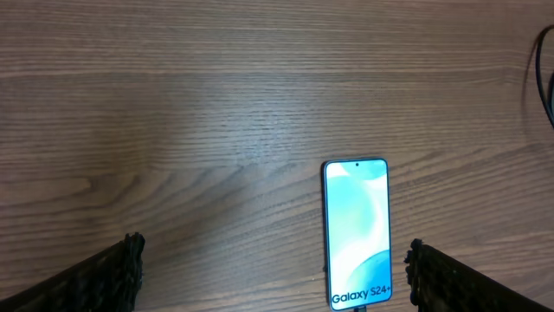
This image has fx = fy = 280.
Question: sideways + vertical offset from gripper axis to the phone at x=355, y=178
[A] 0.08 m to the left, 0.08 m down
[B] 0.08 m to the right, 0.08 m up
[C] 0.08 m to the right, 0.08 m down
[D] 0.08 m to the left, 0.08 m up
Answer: [C]

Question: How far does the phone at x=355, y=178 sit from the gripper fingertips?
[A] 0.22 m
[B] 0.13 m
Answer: [A]

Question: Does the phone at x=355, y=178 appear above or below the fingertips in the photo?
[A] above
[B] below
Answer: [A]

